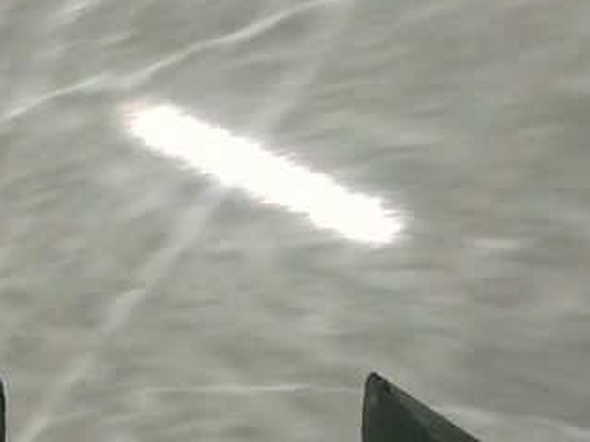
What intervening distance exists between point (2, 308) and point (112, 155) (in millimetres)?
127

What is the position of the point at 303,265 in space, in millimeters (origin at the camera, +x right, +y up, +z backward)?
(3, -18, -296)

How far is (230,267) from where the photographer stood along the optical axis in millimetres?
313

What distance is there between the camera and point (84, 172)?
0.340 m

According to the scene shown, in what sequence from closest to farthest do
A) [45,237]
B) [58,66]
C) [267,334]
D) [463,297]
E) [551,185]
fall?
1. [551,185]
2. [463,297]
3. [267,334]
4. [58,66]
5. [45,237]

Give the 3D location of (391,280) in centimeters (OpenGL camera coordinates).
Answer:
(3.5, -2.3, -28.0)

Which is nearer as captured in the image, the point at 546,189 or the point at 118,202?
the point at 546,189

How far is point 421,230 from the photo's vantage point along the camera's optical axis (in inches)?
10.68

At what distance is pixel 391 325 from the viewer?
28.4cm

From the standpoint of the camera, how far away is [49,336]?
1.236 feet

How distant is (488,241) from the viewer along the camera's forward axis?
261mm

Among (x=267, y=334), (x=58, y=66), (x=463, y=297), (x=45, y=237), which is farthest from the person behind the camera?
(x=45, y=237)

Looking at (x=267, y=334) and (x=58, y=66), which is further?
(x=58, y=66)

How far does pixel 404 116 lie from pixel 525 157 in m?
0.043

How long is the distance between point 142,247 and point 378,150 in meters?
0.122

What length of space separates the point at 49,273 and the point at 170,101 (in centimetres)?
12.0

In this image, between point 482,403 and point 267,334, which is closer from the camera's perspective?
point 482,403

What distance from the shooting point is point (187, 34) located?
30.0cm

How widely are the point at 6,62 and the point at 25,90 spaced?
0.056 feet

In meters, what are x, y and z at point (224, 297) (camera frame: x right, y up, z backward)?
(-0.031, -0.034, -0.318)

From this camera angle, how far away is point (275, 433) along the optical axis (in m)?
0.320

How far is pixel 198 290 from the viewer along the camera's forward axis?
32.3 centimetres

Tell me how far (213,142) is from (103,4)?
0.078m
